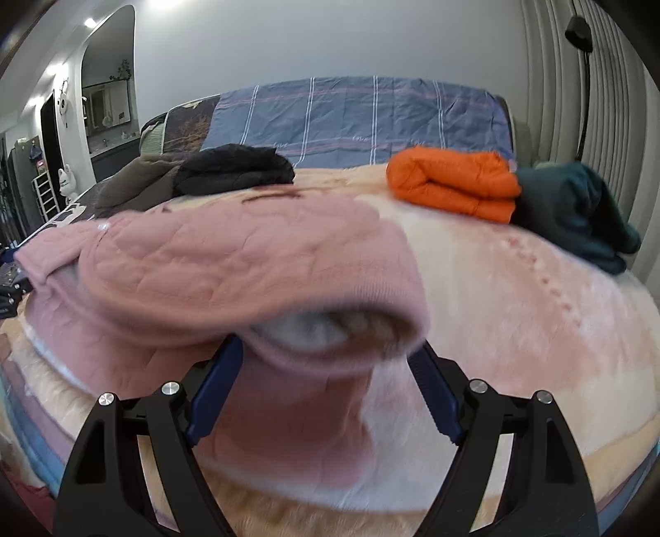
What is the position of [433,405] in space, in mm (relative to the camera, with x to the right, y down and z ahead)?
(40, 51, 78)

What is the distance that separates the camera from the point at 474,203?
312 millimetres

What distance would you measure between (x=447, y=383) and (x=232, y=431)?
100 millimetres

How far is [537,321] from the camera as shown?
146 millimetres

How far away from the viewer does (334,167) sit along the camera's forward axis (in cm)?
98.6

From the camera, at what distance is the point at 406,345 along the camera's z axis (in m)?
0.096

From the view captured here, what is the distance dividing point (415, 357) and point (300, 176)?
0.722m

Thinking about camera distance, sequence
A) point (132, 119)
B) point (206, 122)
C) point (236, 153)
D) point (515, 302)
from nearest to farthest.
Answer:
1. point (515, 302)
2. point (236, 153)
3. point (206, 122)
4. point (132, 119)

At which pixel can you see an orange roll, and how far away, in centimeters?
[453, 186], 32.3 centimeters

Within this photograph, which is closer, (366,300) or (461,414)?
(461,414)

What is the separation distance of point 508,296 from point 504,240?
0.364ft

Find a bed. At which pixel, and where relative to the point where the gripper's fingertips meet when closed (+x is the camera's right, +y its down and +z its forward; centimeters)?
[515,314], offset (15.0, 0.0, 2.9)

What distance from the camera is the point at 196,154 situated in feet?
1.570

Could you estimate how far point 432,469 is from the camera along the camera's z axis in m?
0.085

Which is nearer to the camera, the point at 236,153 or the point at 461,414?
the point at 461,414

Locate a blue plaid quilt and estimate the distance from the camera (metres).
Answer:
(350, 120), 0.968 metres

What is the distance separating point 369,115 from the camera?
3.125ft

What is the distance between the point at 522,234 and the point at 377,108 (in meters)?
0.951

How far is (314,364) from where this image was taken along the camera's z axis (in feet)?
0.339

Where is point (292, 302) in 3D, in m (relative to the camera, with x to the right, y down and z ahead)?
(-0.012, 0.012, 0.089)
